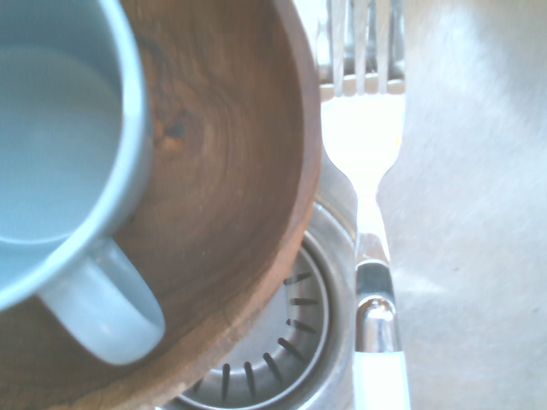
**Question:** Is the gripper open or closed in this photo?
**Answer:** Cannot be determined; no gripper is visible.

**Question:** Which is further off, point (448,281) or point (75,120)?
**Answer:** point (448,281)

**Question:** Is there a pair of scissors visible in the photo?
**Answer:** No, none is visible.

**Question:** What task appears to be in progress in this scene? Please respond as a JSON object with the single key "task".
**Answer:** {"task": "handling or clearing dishes and cutlery in a sink"}

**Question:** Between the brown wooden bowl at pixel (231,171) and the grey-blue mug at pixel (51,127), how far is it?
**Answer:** approx. 5.8 cm

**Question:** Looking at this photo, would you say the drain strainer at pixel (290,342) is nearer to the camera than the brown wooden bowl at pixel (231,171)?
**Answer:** no

